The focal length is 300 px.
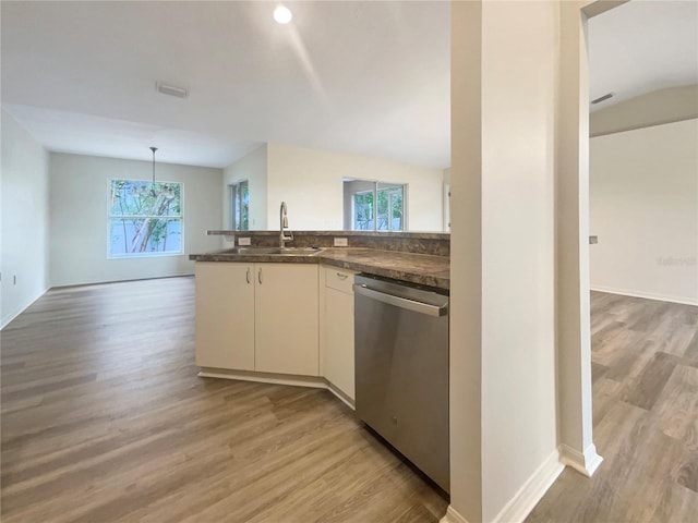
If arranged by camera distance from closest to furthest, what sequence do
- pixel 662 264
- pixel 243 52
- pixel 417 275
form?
pixel 417 275, pixel 243 52, pixel 662 264

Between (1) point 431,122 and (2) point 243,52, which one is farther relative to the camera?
(1) point 431,122

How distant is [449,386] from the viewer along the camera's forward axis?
42.7 inches

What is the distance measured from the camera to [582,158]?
4.16 ft

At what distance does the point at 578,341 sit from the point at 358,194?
5.62 m

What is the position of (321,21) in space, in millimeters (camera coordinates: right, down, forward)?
(-212, -1837, 2295)

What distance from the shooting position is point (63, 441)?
59.3 inches

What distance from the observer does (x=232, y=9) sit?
2.12 metres

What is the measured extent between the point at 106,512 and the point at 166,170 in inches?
278

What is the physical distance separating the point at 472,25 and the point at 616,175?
549cm

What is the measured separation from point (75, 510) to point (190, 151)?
19.2ft

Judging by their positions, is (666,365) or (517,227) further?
(666,365)

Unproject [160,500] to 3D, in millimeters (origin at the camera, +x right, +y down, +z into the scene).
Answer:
(-738, 939, 1179)

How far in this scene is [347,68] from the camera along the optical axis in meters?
2.95

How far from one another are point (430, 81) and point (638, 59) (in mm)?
2701

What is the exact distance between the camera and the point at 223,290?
211cm

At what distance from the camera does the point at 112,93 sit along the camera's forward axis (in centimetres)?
314

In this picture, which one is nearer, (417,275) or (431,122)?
(417,275)

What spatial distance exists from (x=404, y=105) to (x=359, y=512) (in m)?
4.11

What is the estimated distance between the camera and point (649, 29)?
10.2 feet

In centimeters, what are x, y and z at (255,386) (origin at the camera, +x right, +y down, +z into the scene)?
(-65, 87, 208)

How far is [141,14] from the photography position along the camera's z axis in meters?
2.12

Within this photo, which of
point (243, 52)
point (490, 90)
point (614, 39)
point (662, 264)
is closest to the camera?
point (490, 90)
